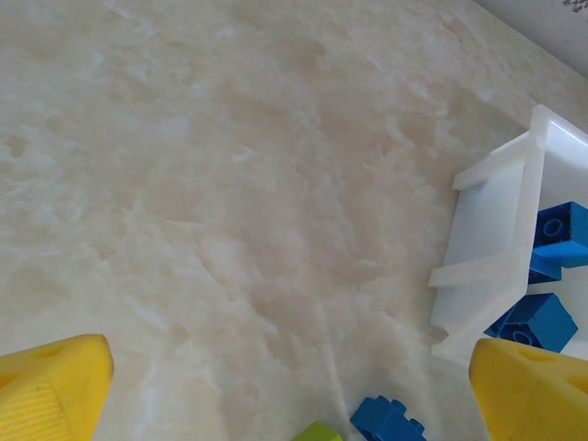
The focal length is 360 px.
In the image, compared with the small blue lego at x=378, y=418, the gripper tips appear higher.
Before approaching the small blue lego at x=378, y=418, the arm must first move 5.2 cm to the right and 12.1 cm down.
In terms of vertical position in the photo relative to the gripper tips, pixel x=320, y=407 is further down.
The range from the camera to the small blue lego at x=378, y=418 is 20.8 cm.
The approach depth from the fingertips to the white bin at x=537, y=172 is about 15.2 cm.
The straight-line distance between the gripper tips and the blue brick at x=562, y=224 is 24.9 cm.
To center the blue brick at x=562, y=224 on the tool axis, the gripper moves 19.0 cm to the right and 3.8 cm down.
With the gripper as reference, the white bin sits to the right.
